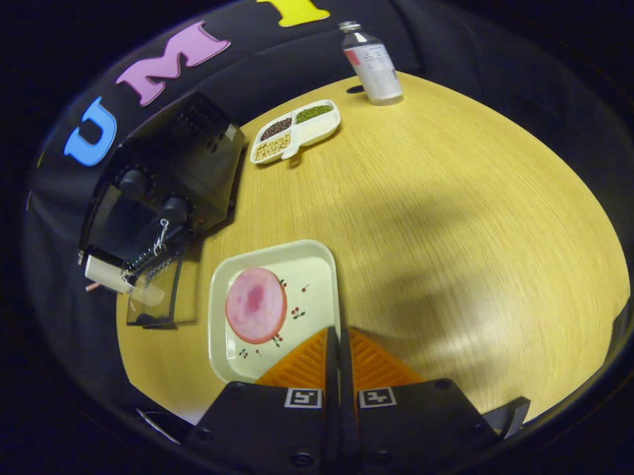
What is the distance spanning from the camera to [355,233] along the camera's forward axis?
19.3cm

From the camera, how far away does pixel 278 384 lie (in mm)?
76

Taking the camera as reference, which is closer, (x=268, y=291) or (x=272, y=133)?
(x=268, y=291)

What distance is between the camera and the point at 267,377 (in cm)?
8.2

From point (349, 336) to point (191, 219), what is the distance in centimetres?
24.9

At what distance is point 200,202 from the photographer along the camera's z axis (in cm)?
23.5

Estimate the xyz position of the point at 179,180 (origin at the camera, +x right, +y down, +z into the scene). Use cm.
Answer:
(-15.6, -7.4, 19.9)

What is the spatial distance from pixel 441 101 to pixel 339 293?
348mm

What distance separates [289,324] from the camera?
174 mm

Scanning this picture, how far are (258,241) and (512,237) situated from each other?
0.257m

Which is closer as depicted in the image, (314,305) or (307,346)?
(307,346)

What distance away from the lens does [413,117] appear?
0.767 feet

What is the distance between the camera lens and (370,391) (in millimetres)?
62

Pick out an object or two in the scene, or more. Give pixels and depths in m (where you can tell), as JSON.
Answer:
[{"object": "white divided dish", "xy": [330, 128], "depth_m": 0.267}, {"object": "white bottle", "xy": [374, 64]}, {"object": "wooden table", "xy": [448, 230], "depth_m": 0.152}, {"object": "black toaster oven", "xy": [171, 179], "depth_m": 0.191}, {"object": "cream square tray", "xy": [310, 270], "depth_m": 0.192}]

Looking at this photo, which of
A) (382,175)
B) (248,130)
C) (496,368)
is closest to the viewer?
(496,368)

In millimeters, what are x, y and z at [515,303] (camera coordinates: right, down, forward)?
(142, 54, 99)

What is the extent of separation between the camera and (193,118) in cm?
23.6

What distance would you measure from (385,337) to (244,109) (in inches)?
29.16
